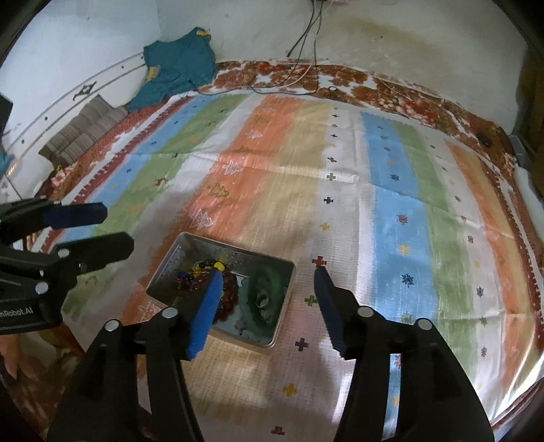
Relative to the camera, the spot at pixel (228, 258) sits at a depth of 24.2 cm.
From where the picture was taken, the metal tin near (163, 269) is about 20.6 cm away.
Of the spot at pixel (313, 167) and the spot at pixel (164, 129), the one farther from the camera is the spot at pixel (164, 129).
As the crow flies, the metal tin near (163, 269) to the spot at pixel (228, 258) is 7.9 cm.
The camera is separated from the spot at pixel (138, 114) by 62.3 cm.
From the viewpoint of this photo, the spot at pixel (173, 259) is 22.4 cm away.
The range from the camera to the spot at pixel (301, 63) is 77.2 cm.
